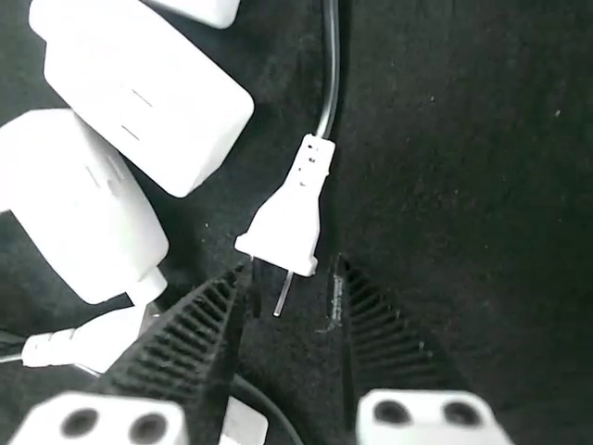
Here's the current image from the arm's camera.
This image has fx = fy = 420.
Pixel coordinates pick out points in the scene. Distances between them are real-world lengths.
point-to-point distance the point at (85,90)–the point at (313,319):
95 millimeters
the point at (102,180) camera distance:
113 millimeters
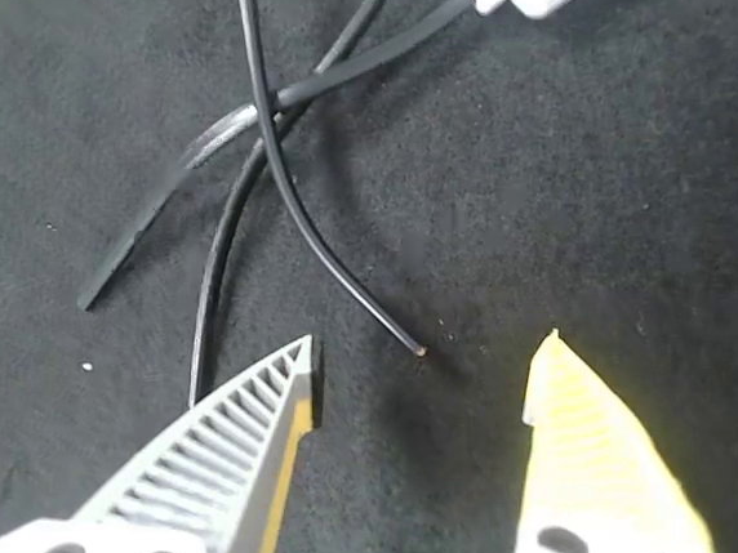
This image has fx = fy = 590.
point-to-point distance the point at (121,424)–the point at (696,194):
148 millimeters
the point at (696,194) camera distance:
127 millimeters
